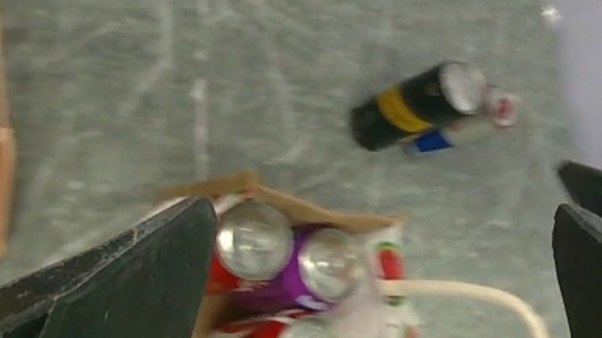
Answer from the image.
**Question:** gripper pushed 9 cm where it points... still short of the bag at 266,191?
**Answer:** Yes.

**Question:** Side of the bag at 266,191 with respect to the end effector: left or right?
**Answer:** Left.

